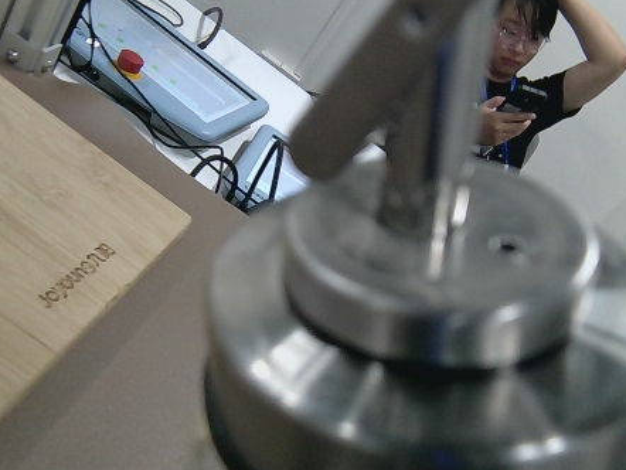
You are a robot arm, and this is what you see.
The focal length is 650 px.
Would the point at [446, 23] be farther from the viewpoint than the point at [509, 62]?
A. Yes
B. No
B
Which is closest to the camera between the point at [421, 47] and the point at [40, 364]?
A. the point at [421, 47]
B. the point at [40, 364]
A
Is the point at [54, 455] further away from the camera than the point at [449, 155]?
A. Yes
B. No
A
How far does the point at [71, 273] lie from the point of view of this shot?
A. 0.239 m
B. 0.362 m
B
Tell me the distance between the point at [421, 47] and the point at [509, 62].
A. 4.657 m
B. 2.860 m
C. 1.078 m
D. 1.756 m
D
